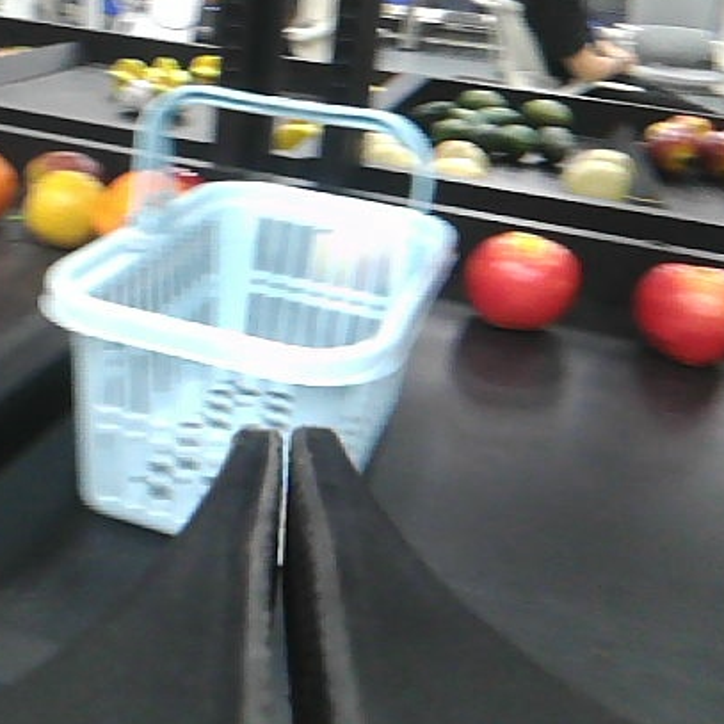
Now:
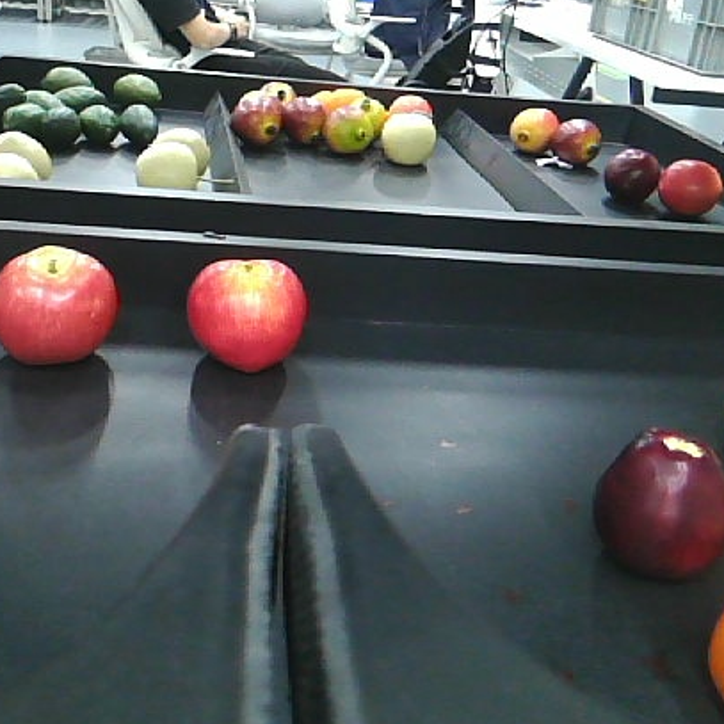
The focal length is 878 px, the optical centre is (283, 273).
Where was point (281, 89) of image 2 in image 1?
[692, 122]
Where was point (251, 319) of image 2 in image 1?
[706, 316]
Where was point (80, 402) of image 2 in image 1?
[542, 363]
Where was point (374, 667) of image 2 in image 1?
on the gripper
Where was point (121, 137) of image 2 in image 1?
[536, 155]
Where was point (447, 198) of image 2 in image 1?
out of view
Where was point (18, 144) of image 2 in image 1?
[467, 151]
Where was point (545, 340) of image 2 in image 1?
out of view
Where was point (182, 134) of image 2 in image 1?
[606, 154]
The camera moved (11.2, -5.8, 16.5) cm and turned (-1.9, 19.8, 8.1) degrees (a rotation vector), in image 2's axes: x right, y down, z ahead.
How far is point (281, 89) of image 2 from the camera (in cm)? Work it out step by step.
Same point in image 1: (692, 122)
Lens distortion: small
Corrected for the turn = (692, 122) rotated by (1.9, -19.8, -8.1) degrees = (340, 75)
Parallax in x = 340 - 281 = 59 px
Pixels from centre = 340 - 283 = 57 px
Depth = (focal length * move right - pixels from centre * move ahead) / parallax = (878 * 11.2 - 57 * 16.5) / 59 = (9833.6 - 940.5) / 59 = 8893.1 / 59 = 150.7 cm
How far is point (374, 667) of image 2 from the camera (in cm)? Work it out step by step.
Same point in image 1: it moves with the camera, so can't triangulate
Estimated depth ≈ 6.5 cm
